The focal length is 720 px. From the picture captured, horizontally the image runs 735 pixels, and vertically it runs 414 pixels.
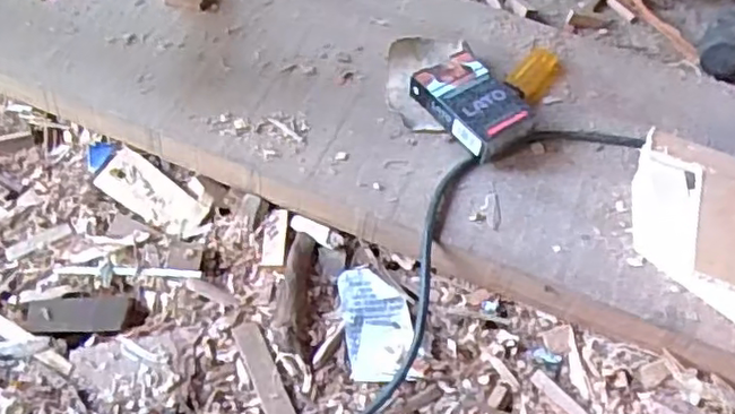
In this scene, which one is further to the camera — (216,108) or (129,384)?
(216,108)

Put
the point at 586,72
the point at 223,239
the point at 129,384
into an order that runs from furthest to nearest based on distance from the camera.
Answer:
the point at 586,72 > the point at 223,239 > the point at 129,384

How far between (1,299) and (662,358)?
464 millimetres

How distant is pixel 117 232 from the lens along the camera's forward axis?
0.541 m

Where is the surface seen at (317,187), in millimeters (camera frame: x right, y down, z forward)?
(-37, -14, 523)

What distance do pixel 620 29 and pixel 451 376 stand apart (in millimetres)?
427

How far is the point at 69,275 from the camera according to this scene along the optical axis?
0.522 meters

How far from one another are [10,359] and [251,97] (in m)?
0.258

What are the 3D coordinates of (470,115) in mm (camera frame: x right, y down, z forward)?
(79, -69, 546)

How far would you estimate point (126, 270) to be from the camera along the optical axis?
0.522 m

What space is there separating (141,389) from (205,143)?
184 mm

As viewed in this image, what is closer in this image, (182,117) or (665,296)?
(665,296)

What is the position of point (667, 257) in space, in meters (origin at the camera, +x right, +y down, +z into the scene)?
(0.212, 0.036, 0.507)

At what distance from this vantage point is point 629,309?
0.482 metres

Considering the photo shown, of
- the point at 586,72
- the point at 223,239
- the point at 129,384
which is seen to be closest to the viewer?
the point at 129,384

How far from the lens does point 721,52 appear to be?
656 mm

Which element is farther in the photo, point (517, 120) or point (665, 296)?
point (517, 120)

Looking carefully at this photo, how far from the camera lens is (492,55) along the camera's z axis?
0.629m

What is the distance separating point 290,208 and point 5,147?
0.801ft

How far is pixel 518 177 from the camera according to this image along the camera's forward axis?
1.803ft

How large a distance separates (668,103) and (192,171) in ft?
1.324

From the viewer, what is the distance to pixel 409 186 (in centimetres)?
53.3

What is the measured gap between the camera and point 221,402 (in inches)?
19.01
